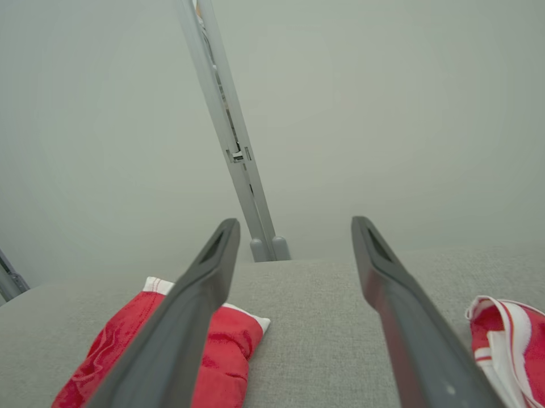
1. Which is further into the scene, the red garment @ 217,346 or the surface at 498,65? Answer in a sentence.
Of the red garment @ 217,346 and the surface at 498,65, the one farther from the camera is the surface at 498,65.
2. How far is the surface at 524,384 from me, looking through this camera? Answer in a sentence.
In camera coordinates, the surface at 524,384 has a depth of 17.0 centimeters.
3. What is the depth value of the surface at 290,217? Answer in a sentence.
Along the camera's viewing axis, the surface at 290,217 is 75.1 centimeters out.
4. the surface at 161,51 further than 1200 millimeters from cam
No.
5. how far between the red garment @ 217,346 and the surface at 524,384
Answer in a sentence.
The 3D distance between the red garment @ 217,346 and the surface at 524,384 comes to 23.5 centimeters.
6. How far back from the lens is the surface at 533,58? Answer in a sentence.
In camera coordinates, the surface at 533,58 has a depth of 48.6 centimeters.
